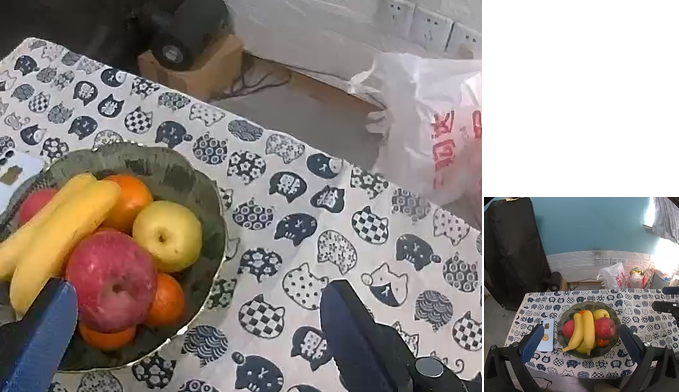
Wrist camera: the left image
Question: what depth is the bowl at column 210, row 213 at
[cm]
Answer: 36.5 centimetres.

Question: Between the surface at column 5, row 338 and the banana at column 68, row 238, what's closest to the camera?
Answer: The surface at column 5, row 338.

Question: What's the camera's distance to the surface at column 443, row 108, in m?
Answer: 0.676 metres.

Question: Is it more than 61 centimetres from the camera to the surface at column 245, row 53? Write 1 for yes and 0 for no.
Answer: 1

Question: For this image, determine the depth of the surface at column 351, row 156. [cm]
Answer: 91.9 centimetres.

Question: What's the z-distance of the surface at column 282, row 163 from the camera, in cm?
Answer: 42.6 centimetres.

